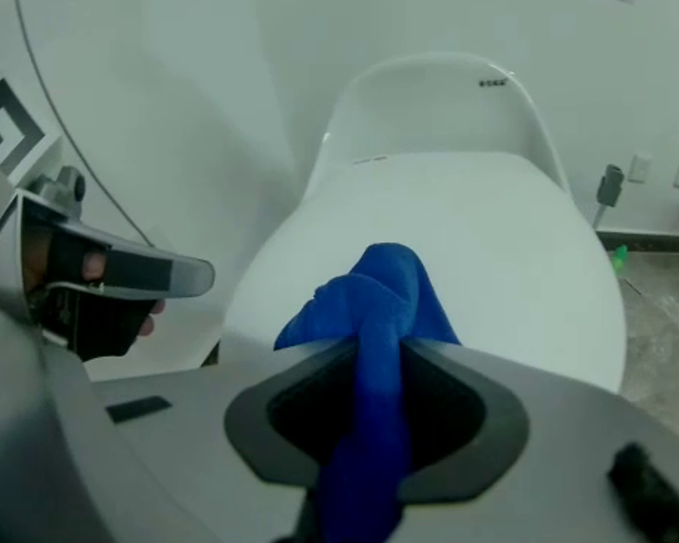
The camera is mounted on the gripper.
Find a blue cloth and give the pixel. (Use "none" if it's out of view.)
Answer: 380,296
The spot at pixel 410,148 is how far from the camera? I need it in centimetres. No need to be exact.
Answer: Estimated at 35 centimeters.
